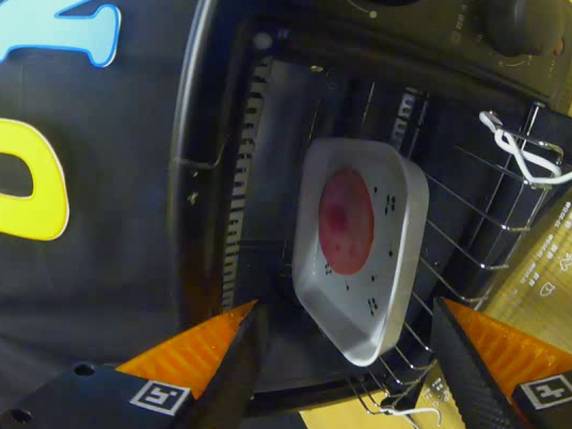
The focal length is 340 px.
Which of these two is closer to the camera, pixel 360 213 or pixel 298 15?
pixel 298 15

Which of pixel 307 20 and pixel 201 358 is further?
pixel 201 358

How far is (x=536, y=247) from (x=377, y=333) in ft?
0.364

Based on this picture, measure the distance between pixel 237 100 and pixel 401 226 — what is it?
115 mm

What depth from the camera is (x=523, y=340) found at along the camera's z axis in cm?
9.3

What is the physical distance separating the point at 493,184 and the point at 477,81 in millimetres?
71

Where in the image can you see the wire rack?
[488, 196]

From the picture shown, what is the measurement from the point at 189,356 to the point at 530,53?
0.595 ft

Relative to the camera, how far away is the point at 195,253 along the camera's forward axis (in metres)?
0.126

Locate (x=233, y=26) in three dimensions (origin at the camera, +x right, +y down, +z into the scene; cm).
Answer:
(-1.8, -5.9, 8.2)

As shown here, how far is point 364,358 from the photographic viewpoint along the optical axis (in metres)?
0.191

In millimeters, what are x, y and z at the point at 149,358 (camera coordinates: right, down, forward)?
(-50, 58, 103)

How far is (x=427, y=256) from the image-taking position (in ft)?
0.678

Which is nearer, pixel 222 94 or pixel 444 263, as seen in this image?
pixel 222 94

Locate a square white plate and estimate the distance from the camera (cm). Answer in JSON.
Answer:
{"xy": [398, 202], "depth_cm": 17.3}

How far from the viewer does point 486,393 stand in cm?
7.1

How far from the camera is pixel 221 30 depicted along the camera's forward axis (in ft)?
0.269

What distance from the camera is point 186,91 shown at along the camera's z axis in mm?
92

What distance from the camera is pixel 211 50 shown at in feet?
0.279
